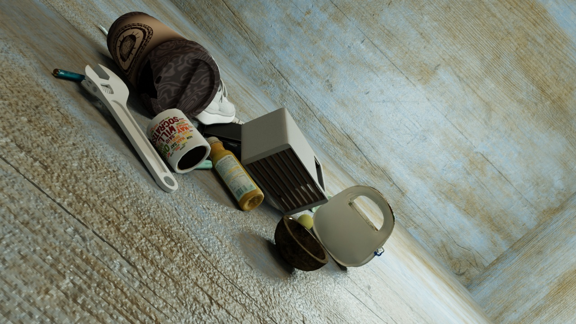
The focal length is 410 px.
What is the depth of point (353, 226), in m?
1.034
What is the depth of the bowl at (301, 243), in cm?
79.5
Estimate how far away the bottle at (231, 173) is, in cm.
86.2
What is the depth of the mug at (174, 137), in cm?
74.4
